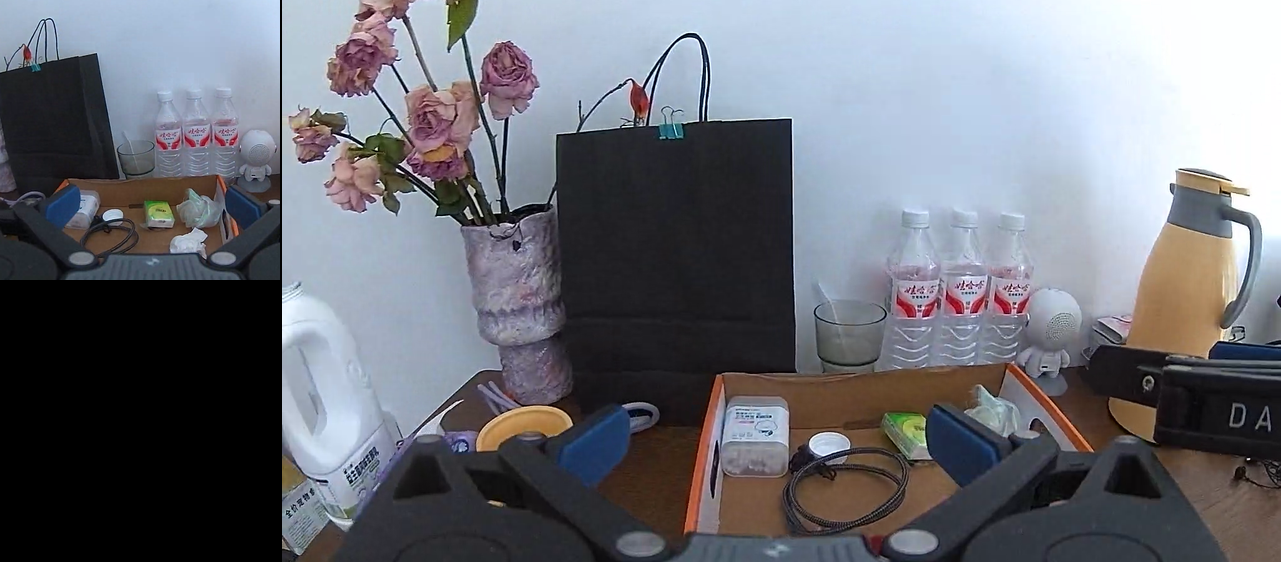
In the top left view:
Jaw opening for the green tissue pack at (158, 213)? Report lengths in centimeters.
5.4 centimetres

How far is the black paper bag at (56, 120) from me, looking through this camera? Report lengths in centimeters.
48.2 centimetres

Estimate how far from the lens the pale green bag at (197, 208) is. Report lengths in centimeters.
40.1 centimetres

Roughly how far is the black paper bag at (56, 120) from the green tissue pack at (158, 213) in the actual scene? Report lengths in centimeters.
28.2 centimetres

